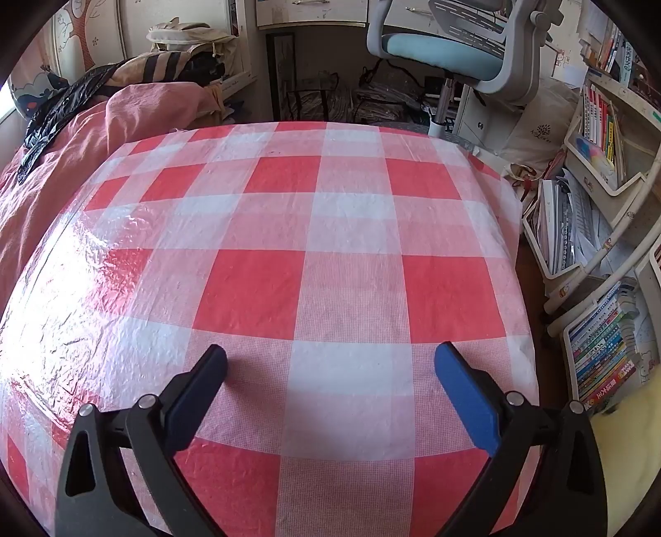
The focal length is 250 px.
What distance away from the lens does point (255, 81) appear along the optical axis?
75.0cm

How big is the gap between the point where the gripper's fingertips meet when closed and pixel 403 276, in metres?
0.054

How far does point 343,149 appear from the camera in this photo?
0.211 m

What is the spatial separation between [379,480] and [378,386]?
4.4cm

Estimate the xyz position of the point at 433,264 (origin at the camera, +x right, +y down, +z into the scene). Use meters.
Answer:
(0.061, -0.007, 0.140)

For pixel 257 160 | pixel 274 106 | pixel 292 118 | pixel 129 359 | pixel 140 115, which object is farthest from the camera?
pixel 292 118

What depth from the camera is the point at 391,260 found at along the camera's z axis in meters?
0.142

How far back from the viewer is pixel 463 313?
12.2 centimetres

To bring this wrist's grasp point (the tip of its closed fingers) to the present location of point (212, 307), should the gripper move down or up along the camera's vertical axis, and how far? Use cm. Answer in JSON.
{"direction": "up", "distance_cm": 2.0}

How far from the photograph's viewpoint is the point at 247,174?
192 mm

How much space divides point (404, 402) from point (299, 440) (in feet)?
0.157

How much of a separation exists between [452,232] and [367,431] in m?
0.131

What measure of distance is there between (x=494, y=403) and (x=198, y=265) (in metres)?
0.163

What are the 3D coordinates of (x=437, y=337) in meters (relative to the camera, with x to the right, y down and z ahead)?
(0.053, 0.029, 0.115)

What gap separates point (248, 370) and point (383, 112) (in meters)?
1.275

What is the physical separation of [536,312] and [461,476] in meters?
0.734

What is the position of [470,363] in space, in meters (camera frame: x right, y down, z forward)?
(0.069, 0.042, 0.106)

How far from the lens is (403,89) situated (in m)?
1.023

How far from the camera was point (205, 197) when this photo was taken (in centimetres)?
17.8

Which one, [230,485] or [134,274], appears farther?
[134,274]

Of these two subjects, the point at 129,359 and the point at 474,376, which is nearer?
the point at 474,376

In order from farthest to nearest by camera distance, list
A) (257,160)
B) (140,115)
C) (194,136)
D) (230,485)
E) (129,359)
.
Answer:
(140,115)
(194,136)
(257,160)
(129,359)
(230,485)

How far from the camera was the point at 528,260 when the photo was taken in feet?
2.199

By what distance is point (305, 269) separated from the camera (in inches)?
5.49

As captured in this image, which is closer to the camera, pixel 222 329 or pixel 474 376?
pixel 474 376

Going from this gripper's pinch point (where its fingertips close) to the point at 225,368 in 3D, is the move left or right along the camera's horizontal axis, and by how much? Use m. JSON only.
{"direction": "left", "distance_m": 0.049}

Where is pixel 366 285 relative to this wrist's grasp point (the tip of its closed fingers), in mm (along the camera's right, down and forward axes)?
(18, -33, 5)
